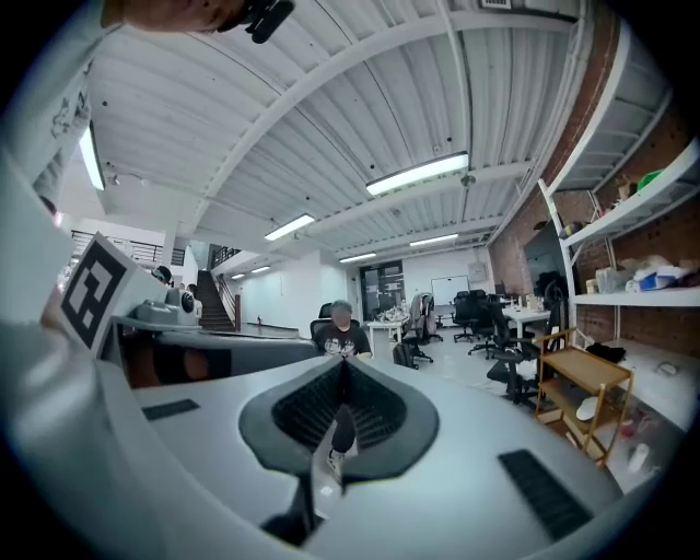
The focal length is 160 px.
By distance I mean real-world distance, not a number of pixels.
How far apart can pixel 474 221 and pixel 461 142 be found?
8.701ft

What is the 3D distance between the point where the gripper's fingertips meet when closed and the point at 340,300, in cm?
149.0

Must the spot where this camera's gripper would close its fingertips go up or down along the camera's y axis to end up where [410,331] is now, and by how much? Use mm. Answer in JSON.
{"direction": "down", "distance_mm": 906}

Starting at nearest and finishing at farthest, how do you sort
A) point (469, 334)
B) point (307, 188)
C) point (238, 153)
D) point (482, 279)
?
1. point (238, 153)
2. point (307, 188)
3. point (469, 334)
4. point (482, 279)

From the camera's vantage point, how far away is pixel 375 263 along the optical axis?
15.940 feet

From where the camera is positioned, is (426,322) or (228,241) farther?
(228,241)

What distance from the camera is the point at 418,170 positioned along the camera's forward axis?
1.518 m

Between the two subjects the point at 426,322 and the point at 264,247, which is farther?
the point at 264,247

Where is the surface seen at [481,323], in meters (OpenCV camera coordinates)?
(2.398, 0.818, 2.455)

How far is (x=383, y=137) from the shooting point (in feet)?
4.872

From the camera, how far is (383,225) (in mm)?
3779

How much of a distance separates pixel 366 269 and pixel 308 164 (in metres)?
3.495

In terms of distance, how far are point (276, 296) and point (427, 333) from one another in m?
4.537

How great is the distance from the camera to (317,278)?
459.0 centimetres

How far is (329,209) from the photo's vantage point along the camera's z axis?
2.956 metres

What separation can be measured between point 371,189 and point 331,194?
0.877 meters

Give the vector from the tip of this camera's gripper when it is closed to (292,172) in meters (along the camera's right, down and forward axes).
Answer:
(-0.743, -1.469, 1.830)

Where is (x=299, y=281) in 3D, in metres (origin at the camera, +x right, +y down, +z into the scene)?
(-1.495, 0.115, 4.877)

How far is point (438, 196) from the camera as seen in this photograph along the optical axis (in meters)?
2.570

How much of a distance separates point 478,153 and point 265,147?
266.8cm

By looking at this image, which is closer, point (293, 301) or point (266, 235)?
point (266, 235)

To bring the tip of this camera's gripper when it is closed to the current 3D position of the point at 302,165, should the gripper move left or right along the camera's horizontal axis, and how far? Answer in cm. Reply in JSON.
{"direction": "left", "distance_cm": 58.5}

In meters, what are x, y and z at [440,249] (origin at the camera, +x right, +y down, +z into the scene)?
(2.602, -0.795, 4.319)

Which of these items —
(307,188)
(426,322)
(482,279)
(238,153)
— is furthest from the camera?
(482,279)

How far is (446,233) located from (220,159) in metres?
4.654

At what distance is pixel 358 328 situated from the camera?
1563 mm

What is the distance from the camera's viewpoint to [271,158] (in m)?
1.637
